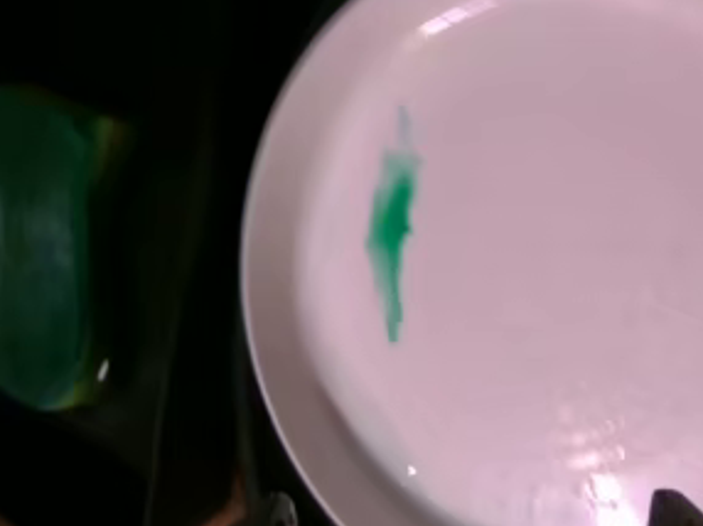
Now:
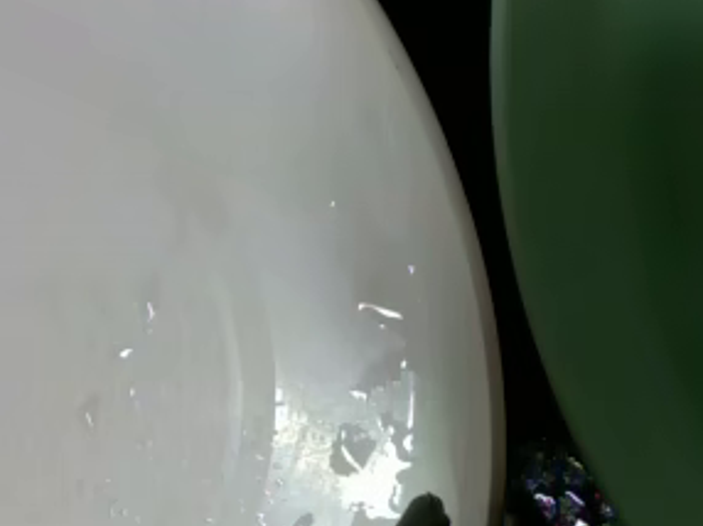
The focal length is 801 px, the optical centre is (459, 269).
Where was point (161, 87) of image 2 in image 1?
[698, 134]
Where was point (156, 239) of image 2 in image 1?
[686, 217]
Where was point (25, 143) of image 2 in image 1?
[615, 167]
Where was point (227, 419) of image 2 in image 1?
out of view
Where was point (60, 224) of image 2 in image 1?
[629, 210]
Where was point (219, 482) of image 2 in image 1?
out of view
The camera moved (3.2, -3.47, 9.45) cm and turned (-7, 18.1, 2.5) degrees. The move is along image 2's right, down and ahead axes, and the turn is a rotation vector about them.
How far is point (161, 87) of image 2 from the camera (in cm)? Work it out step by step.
Match in image 1: (698, 134)
Lens distortion: small
Without the rotation = (698, 134) rotated by (7, -18.1, -2.5) degrees = (433, 33)
Parallax in x = 433 − 161 = 272 px
Pixels from centre = 433 − 459 = -26 px
Depth = (focal length × move right − pixels from centre × move ahead) / parallax = (801 × 3.2 − (-26) × 9.45) / 272 = (2563.2 − (-245.7)) / 272 = 2808.9 / 272 = 10.3 cm
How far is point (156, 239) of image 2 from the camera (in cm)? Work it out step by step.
Match in image 1: (686, 217)
Lens distortion: small
Without the rotation = (686, 217) rotated by (7, -18.1, -2.5) degrees = (424, 116)
Parallax in x = 424 − 156 = 268 px
Pixels from centre = 424 − 459 = -35 px
Depth = (focal length × move right − pixels from centre × move ahead) / parallax = (801 × 3.2 − (-35) × 9.45) / 268 = (2563.2 − (-330.75)) / 268 = 2893.95 / 268 = 10.8 cm
